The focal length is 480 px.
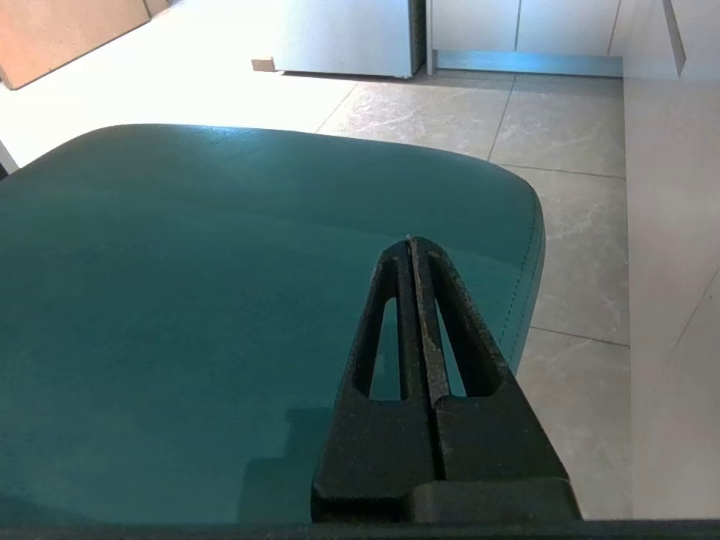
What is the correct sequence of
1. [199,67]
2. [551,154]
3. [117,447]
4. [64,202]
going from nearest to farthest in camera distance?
1. [117,447]
2. [64,202]
3. [551,154]
4. [199,67]

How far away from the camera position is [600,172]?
4.397 ft

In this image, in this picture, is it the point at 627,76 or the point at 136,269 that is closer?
the point at 136,269

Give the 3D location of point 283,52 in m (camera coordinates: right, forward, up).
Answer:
(-0.321, 2.034, 0.917)

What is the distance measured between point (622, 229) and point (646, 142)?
0.257m

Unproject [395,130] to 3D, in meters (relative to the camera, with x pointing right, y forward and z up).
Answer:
(0.121, 1.631, 0.472)

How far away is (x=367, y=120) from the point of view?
1709 millimetres

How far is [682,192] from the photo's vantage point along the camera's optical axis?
0.646 meters

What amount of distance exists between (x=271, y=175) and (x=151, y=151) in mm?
111

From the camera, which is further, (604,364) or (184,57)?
(184,57)

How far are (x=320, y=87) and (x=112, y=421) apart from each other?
193.1cm

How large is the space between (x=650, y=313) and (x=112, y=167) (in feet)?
2.381

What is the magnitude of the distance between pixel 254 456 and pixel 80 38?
119.82 inches

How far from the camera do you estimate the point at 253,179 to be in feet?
1.061

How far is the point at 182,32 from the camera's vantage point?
104.52 inches

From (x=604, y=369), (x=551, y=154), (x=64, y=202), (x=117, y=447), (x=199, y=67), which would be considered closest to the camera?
(x=117, y=447)

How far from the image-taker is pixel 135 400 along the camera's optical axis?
21.0cm

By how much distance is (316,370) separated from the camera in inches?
8.25

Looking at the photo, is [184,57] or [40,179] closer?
[40,179]

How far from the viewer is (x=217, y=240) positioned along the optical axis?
0.915ft

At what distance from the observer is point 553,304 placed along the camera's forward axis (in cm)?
101.4

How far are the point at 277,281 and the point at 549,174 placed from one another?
50.56 inches

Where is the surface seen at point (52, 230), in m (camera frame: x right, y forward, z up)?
(-0.194, 0.305, 0.025)
